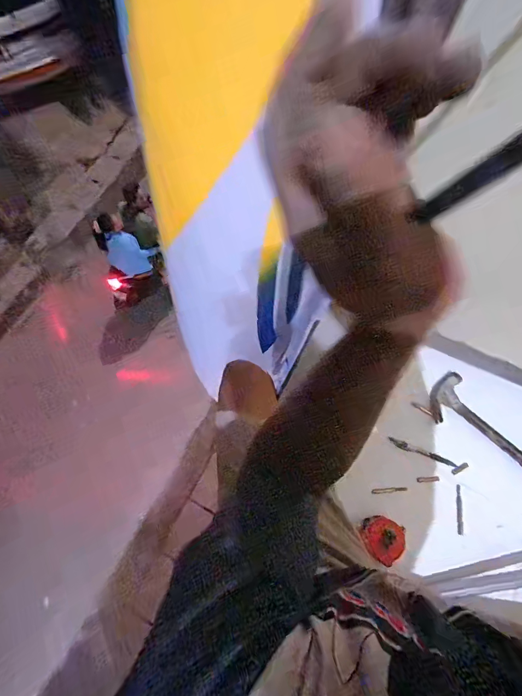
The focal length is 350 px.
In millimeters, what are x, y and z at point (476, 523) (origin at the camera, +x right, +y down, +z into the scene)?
(408, 331, 656)

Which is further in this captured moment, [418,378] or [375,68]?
[418,378]

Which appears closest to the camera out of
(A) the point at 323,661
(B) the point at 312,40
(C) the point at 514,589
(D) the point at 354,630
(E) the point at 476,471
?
(B) the point at 312,40

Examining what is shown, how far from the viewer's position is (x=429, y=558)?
636 millimetres

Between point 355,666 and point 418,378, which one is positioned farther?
point 418,378

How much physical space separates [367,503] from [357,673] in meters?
0.52

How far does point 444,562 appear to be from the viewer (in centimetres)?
63.3

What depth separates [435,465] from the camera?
0.70 meters

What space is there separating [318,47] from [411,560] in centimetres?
75.5

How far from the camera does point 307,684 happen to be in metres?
0.18

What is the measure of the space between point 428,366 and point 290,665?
0.67 meters

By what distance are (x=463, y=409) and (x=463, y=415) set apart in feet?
0.04

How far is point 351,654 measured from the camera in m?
0.20

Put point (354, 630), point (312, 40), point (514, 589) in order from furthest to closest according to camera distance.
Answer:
point (514, 589) → point (354, 630) → point (312, 40)

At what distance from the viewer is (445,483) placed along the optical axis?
0.69 meters

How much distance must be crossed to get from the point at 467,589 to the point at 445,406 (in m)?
0.32

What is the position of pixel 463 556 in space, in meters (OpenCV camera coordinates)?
(0.370, 0.382, 0.636)

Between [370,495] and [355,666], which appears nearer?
[355,666]

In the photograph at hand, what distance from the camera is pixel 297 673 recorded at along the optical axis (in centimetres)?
18.2

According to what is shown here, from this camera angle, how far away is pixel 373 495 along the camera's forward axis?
2.227ft

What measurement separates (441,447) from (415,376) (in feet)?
0.49

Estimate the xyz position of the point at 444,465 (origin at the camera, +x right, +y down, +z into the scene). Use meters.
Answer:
(0.368, 0.237, 0.697)

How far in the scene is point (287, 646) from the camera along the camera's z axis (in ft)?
0.64
